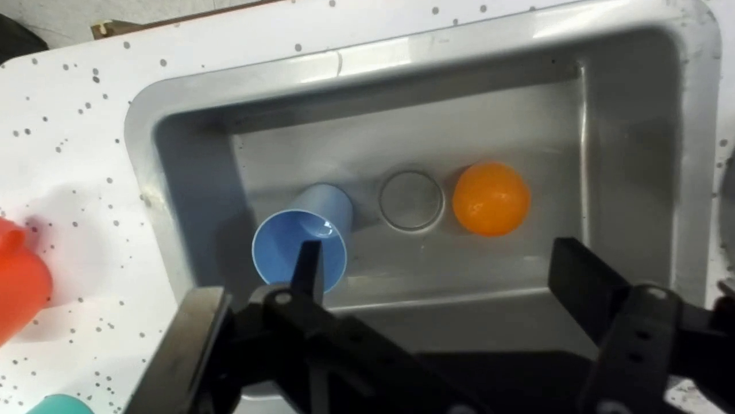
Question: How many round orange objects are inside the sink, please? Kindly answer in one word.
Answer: One

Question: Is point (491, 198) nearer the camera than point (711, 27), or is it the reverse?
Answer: Point (711, 27)

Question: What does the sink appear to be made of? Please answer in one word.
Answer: Metal

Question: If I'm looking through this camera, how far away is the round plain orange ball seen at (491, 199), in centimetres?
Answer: 21.5 centimeters

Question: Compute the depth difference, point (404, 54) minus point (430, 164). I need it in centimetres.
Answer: -8.6 centimeters

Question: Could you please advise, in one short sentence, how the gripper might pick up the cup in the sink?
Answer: Grip it gently by its rim or around its sides so it isn't squashed.

